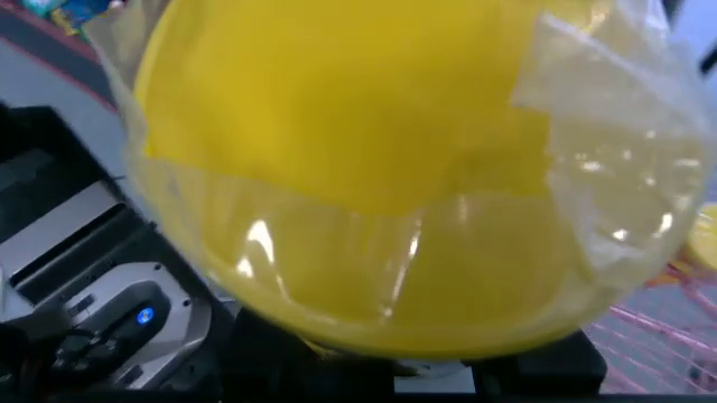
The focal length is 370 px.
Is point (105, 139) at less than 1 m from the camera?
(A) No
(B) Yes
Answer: A
